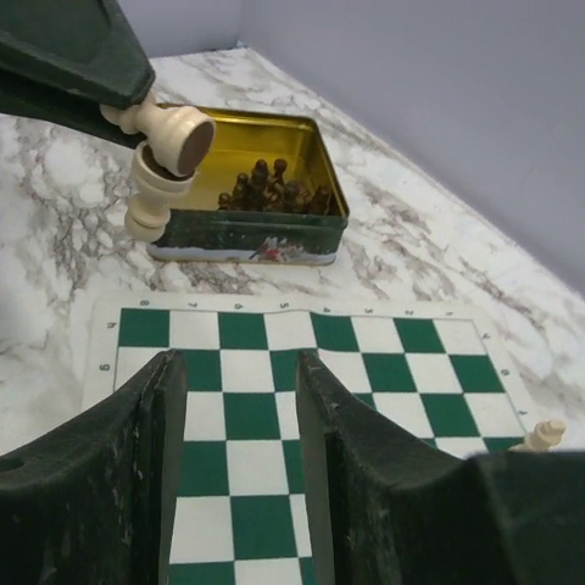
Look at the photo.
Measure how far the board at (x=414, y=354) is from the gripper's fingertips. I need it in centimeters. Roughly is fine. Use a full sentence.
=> From the fingertips, the distance to the board at (x=414, y=354) comes to 30 centimeters.
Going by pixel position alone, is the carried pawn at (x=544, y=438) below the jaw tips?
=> Yes.
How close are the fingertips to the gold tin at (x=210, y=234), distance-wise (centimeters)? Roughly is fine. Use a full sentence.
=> The gold tin at (x=210, y=234) is located 30 centimeters from the end effector's fingertips.
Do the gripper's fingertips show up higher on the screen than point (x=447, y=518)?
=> Yes.
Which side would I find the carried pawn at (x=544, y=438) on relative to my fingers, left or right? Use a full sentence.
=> To center on the carried pawn at (x=544, y=438), the arm must translate right.
